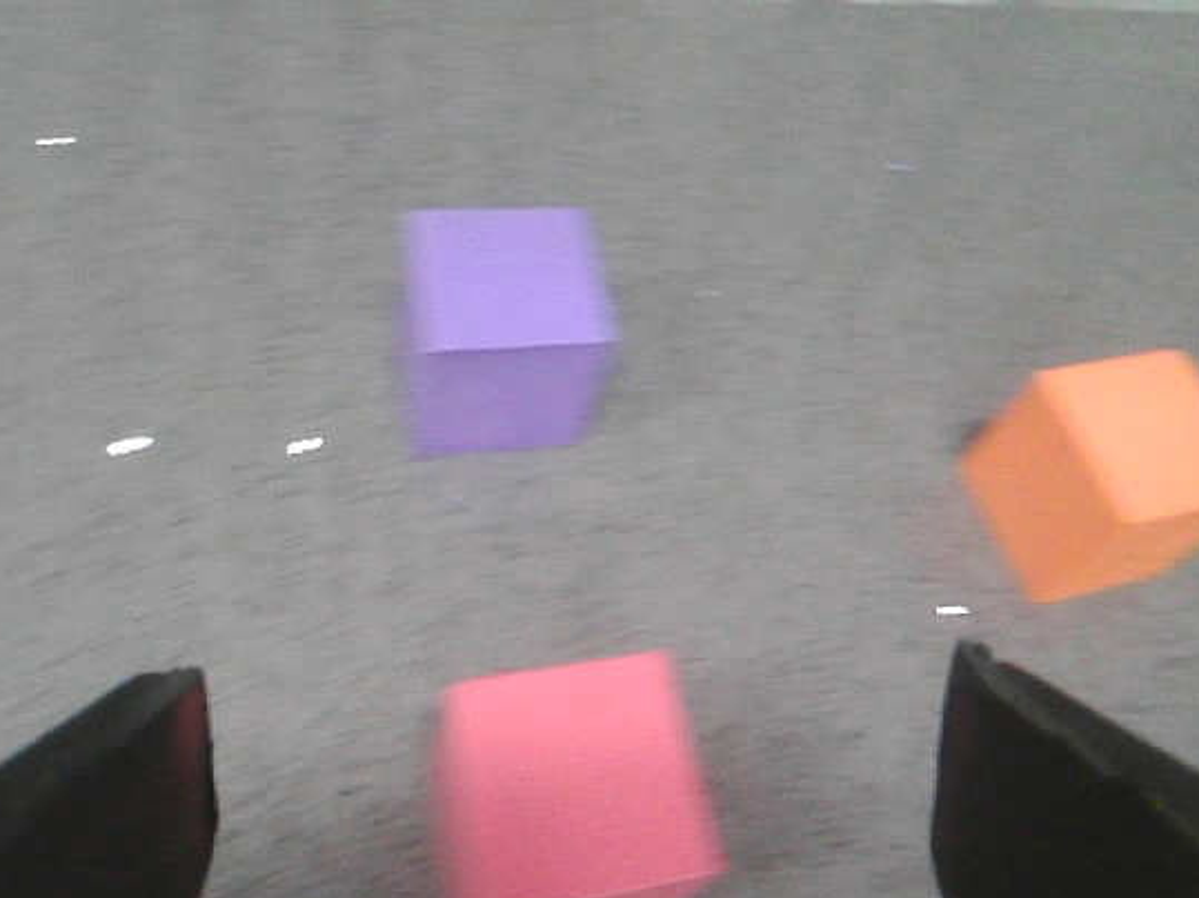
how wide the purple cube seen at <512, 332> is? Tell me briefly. Something like 2.7 inches.
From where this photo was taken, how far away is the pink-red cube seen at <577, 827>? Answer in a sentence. It's 10.5 inches away.
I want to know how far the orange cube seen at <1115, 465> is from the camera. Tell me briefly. Roughly 14.1 inches from the viewpoint.
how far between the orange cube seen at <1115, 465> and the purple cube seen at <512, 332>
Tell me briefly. Looks like 7.9 inches.
